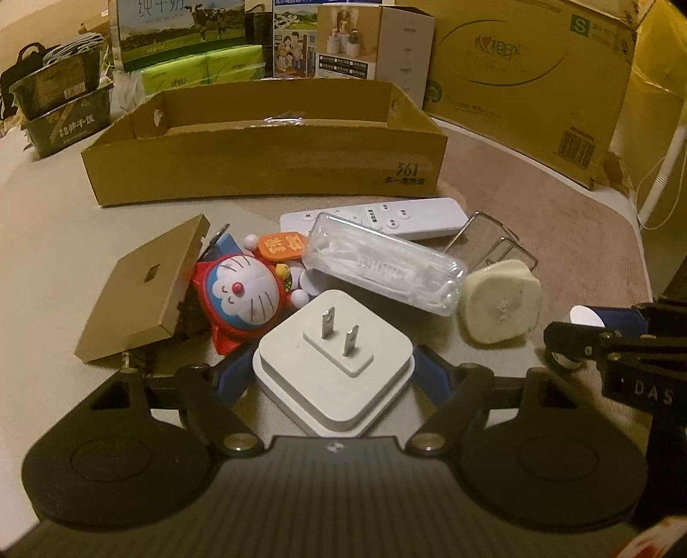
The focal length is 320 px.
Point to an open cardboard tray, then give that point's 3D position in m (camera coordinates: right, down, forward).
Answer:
(265, 171), at (-0.058, -0.085, 0.255)

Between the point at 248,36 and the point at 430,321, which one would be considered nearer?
the point at 430,321

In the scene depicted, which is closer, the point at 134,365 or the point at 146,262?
the point at 134,365

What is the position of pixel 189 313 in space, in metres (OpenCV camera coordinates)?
(-0.075, 0.021, 0.152)

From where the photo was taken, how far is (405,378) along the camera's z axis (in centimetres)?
13.9

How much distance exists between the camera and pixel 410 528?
0.038 meters

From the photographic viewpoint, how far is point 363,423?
0.406ft

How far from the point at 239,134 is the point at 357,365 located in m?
0.196

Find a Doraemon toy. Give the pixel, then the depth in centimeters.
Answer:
(240,296), 14.7 centimeters

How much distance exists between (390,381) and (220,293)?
0.088m

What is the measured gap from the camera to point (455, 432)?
0.206 feet

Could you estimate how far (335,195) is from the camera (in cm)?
28.0

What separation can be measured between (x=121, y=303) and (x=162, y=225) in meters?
0.110

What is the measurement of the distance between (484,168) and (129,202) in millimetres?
405

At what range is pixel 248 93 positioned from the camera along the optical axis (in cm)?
38.5

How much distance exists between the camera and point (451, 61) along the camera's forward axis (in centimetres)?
41.1

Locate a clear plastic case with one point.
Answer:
(386, 266)

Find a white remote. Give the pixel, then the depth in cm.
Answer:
[386, 216], 23.9 cm

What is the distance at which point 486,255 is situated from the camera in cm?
23.9

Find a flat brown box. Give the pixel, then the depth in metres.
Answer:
[147,287], 0.149 metres

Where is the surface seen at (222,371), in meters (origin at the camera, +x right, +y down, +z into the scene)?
(-0.044, 0.039, 0.115)

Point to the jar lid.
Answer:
[585, 317]

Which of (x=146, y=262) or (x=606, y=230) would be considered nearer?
(x=146, y=262)
